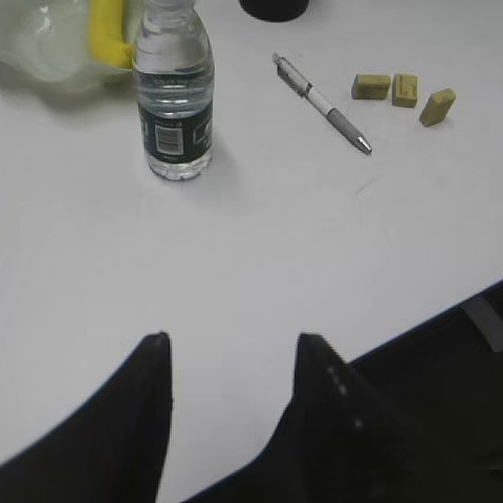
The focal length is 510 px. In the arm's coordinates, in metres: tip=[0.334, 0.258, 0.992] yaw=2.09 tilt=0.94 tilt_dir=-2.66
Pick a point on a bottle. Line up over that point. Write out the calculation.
Bottle: at (173, 63)
Going straight down, the gripper lands at: (204, 496)
Error right in the picture ≈ -0.030 m
Error up in the picture ≈ 0.243 m
Picture right, in the arm's axes = (cos(yaw), sin(yaw)) = (cos(2.09), sin(2.09)) = (-0.496, 0.868)
Picture up, in the arm's axes = (-sin(yaw), cos(yaw)) = (-0.868, -0.496)
Move = error right × picture right + error up × picture up = -0.030 × (-0.496, 0.868) + 0.243 × (-0.868, -0.496) = (-0.196, -0.147) m
New position = tip + move = (0.334, 0.258) + (-0.196, -0.147) = (0.138, 0.111) m
Distance to move = √((-0.196)² + (-0.147)²) = 0.245 m
Lined up to begin with (within 0.02 m)? 0.245 ≥ 0.02, so no
